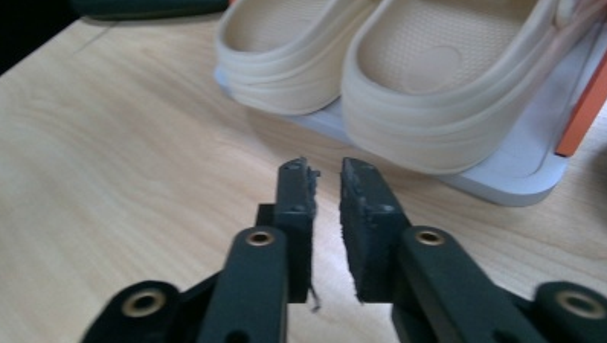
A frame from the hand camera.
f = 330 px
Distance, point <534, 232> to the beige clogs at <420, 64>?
10.1 cm

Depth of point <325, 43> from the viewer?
18.5 cm

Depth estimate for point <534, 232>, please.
15.9 cm

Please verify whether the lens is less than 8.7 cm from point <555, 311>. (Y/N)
Y

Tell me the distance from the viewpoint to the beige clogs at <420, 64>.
18.0 cm

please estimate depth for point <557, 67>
19.4 cm

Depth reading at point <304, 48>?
18.0 cm

